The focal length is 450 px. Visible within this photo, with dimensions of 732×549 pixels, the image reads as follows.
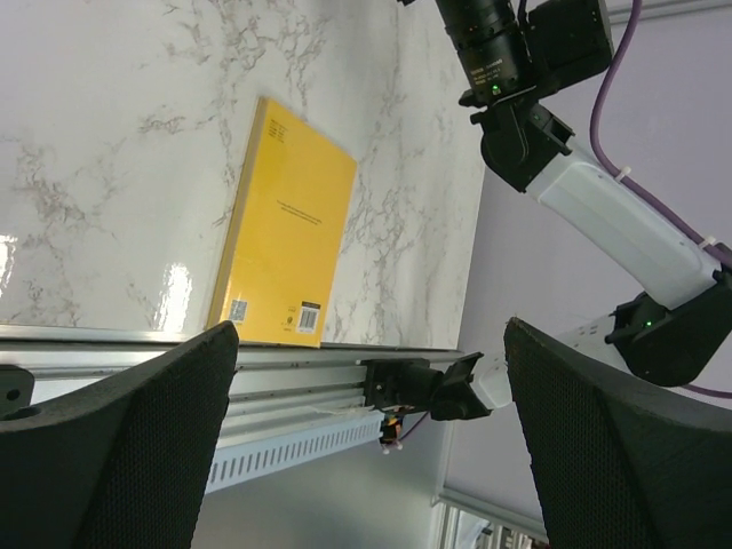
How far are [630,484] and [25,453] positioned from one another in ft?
0.308

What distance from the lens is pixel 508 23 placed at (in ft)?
1.209

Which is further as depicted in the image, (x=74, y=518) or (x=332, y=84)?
(x=332, y=84)

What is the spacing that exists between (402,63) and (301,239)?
1.055 feet

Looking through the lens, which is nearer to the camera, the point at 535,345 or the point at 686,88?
the point at 535,345

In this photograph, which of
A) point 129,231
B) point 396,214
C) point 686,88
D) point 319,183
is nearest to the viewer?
point 129,231

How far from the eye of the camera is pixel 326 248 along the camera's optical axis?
0.487 m

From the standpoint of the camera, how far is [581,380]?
9.4 centimetres

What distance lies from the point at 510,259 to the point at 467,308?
13.9cm

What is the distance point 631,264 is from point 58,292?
46.5 centimetres

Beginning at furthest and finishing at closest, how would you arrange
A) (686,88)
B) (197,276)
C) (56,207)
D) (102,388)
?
(686,88) → (197,276) → (56,207) → (102,388)

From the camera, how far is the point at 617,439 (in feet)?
0.260

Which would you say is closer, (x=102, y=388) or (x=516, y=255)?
(x=102, y=388)

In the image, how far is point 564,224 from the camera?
89.9 cm

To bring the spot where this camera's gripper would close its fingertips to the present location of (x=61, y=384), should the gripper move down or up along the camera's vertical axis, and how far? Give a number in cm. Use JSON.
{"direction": "down", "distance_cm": 5.2}

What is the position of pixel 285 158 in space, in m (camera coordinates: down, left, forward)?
(-0.110, 0.082, 0.420)

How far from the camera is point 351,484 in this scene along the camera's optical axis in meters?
0.611

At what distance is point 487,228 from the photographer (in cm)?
97.1

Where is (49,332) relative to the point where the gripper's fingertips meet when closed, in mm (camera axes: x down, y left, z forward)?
(17, 201, 129)

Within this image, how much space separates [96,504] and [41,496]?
1.4 centimetres

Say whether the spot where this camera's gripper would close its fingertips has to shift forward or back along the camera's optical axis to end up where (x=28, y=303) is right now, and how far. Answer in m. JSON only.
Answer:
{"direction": "forward", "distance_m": 0.117}

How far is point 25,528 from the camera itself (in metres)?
0.064

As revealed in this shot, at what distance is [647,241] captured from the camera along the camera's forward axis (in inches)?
15.85

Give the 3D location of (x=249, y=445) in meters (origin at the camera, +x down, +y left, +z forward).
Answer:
(0.166, 0.120, 0.435)

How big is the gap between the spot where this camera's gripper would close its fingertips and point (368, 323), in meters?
0.465

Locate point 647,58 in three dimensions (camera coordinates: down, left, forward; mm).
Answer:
(-424, -538, 865)

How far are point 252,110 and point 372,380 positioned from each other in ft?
1.236
